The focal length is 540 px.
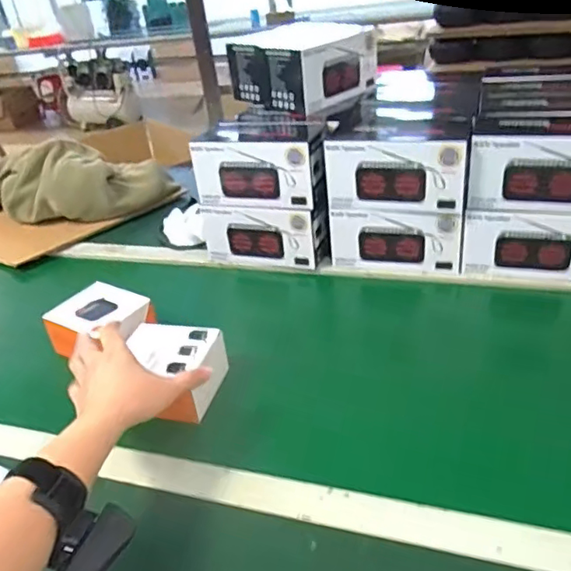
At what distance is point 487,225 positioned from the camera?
748 mm

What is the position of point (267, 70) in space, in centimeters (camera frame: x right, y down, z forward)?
(-3.0, -35.5, 89.9)

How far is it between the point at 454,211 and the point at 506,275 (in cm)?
12.3

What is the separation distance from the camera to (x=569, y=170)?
0.678 m

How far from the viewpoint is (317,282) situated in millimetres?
873

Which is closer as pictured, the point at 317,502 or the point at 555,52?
the point at 317,502

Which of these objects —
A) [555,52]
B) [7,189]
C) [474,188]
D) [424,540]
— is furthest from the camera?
[555,52]

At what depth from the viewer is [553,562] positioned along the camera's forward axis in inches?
16.71

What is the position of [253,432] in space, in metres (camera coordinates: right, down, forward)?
(-0.057, 0.261, 0.967)

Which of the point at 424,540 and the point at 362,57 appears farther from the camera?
the point at 362,57

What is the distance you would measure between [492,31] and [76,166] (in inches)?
45.66

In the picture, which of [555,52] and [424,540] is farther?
[555,52]

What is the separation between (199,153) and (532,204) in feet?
1.548

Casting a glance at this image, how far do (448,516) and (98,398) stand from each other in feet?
1.061

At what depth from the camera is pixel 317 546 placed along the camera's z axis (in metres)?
0.463

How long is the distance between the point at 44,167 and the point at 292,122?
1.634ft

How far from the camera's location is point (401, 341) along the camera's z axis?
2.913 feet

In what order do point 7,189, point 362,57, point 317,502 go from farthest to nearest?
point 7,189 > point 362,57 > point 317,502

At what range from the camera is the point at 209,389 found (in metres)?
0.643

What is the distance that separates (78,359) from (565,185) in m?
0.618

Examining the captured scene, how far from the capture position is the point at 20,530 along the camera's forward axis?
0.365 metres

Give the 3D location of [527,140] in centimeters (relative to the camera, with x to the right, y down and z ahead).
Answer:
(30.2, -18.1, 67.9)

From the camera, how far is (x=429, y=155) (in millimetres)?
711
